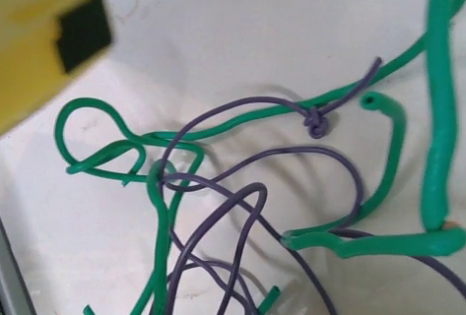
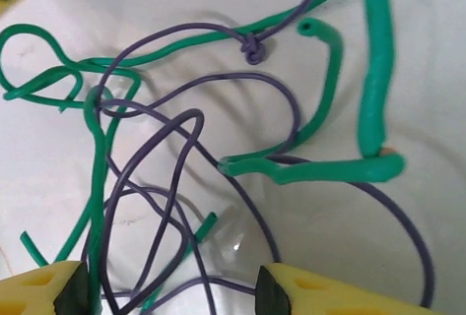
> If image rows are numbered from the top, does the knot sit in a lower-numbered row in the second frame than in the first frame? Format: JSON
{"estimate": "yes"}
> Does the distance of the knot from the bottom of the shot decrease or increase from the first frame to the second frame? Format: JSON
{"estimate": "increase"}
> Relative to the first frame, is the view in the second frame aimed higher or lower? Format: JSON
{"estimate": "lower"}
